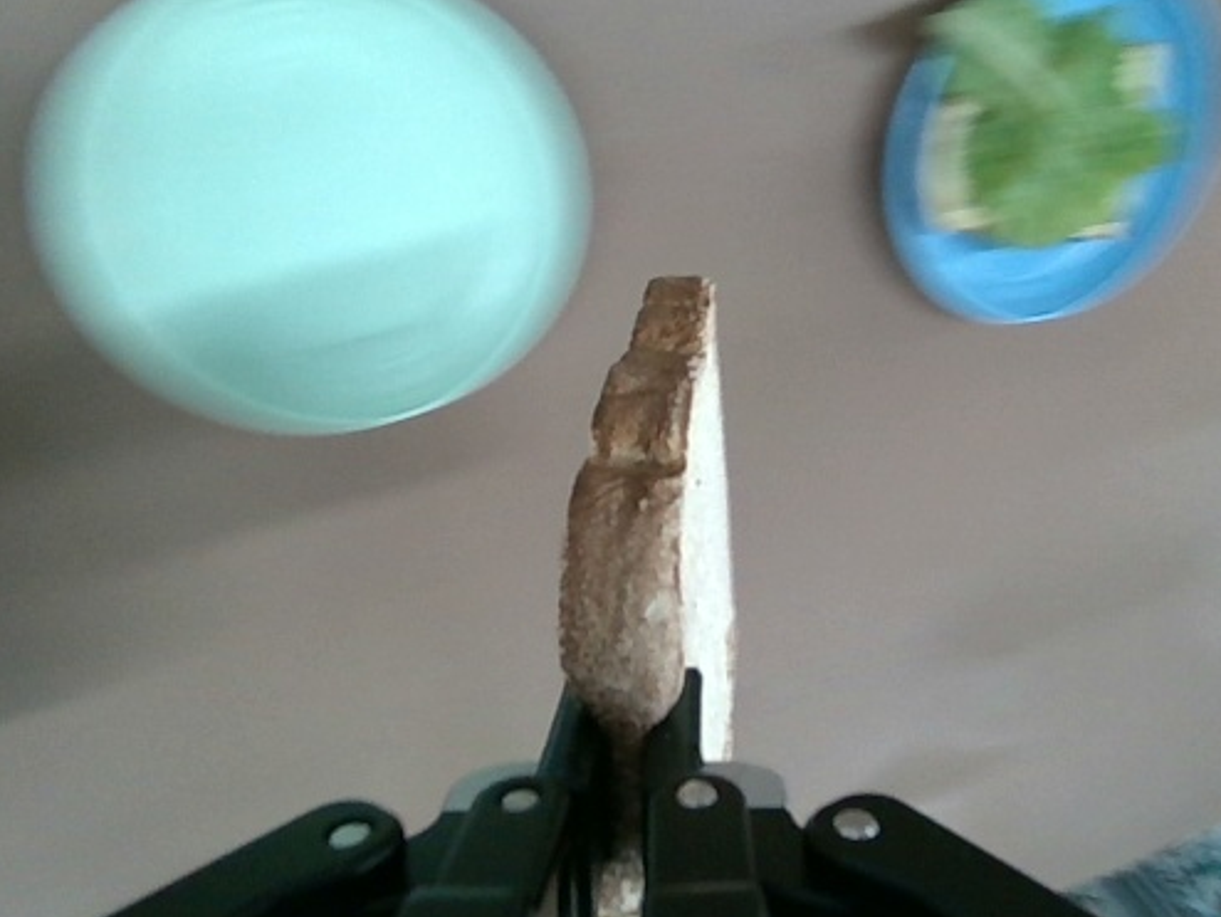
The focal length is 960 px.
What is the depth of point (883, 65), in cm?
48.2
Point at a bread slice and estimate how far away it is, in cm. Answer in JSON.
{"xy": [646, 572], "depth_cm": 13.8}
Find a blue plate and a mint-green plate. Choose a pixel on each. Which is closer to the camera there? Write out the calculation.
Blue plate: pixel (980, 278), depth ≈ 54.4 cm
Mint-green plate: pixel (310, 166), depth ≈ 40.2 cm
Comparison: 40.2 < 54.4
Closer: mint-green plate
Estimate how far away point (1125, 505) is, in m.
0.686
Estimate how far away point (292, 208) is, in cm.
40.6
